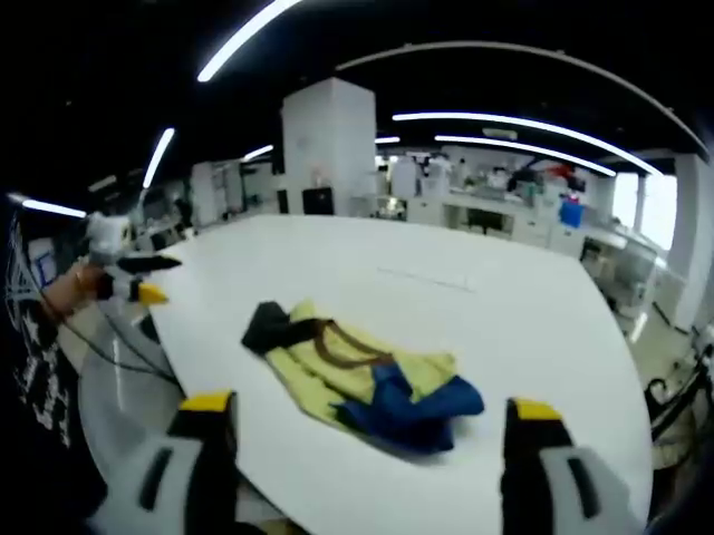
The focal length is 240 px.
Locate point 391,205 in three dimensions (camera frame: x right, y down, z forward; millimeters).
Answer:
(364, -1182, 3213)

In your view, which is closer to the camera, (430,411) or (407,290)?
(430,411)

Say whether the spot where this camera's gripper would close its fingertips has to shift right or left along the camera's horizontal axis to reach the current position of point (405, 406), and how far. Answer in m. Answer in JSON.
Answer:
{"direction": "right", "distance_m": 0.032}

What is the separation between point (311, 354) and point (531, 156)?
7723mm

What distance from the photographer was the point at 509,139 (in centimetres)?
466.7

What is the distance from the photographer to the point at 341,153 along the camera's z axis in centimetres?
267.1

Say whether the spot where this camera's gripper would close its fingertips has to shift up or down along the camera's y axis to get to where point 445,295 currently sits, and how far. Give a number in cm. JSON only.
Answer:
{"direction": "up", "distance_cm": 3.6}

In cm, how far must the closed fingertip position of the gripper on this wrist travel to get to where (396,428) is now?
13.2

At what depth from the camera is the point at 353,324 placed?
1.446 feet

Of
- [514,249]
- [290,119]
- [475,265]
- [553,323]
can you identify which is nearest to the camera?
[553,323]

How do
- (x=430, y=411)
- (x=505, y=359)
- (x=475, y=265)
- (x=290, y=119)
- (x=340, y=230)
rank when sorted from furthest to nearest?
(x=290, y=119) → (x=340, y=230) → (x=475, y=265) → (x=505, y=359) → (x=430, y=411)

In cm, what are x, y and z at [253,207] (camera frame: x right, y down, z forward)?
(-320.8, -229.1, 588.9)

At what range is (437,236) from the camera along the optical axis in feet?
3.251

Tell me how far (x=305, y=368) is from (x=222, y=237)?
48.93 inches

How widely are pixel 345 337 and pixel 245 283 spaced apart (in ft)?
1.361

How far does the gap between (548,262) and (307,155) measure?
3.077 m

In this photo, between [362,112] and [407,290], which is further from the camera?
[362,112]

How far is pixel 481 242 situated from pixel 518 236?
1470 mm

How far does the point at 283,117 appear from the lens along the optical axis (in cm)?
270.7

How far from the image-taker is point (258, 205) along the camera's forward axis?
19.543 feet

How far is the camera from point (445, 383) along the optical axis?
0.877ft

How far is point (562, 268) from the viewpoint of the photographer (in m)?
0.665

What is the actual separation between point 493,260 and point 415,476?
2.414ft

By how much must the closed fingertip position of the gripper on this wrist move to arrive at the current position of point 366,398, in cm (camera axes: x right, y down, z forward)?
(-1.0, 8.5, 14.5)

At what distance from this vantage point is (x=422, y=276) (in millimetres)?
621

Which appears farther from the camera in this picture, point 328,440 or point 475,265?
point 475,265

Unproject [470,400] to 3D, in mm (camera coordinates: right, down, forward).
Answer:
(117, 126, 221)
